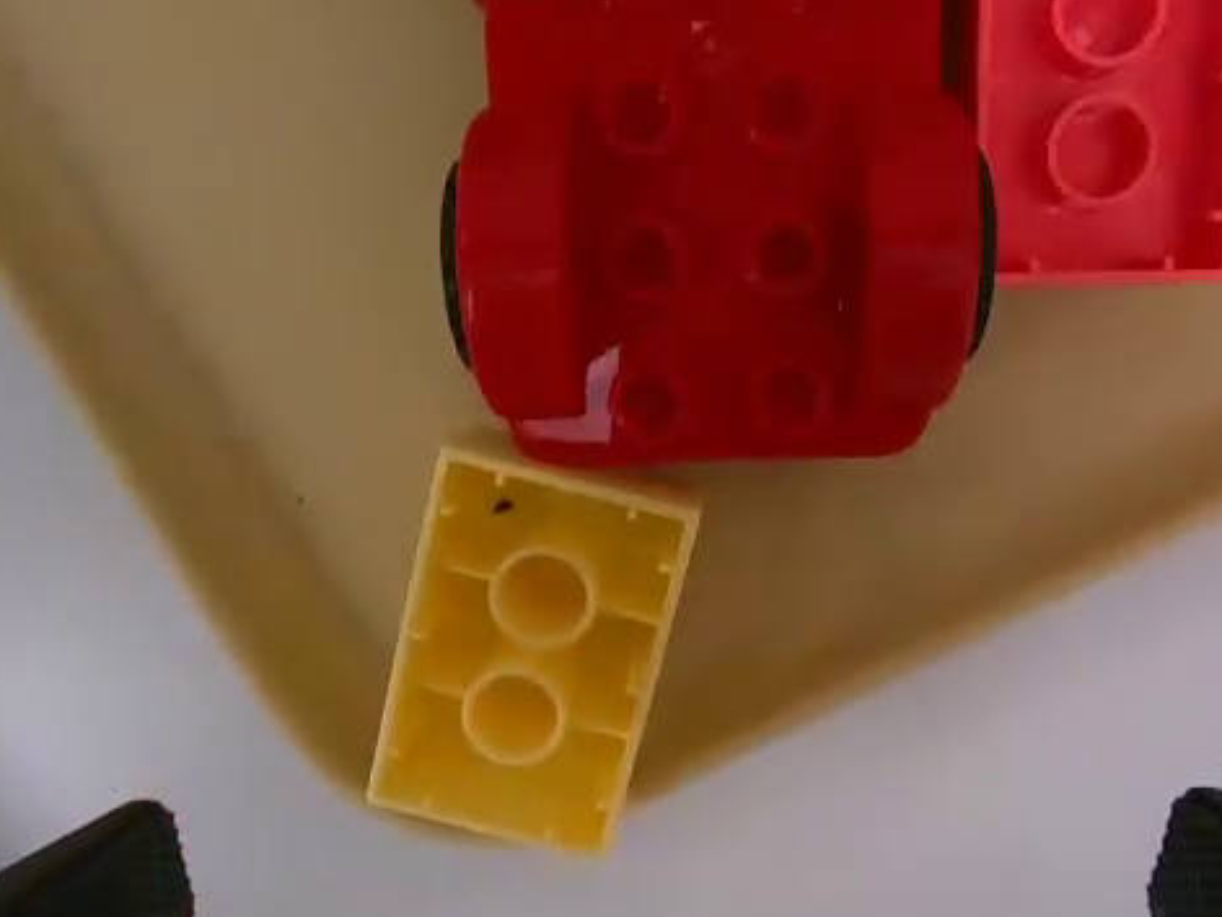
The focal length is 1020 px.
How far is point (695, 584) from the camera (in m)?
0.146
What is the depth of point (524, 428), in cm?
12.1
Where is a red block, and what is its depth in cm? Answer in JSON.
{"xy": [1109, 89], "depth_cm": 11.5}
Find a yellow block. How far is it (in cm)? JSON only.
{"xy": [519, 651], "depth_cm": 13.0}
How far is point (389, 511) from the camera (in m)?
0.146
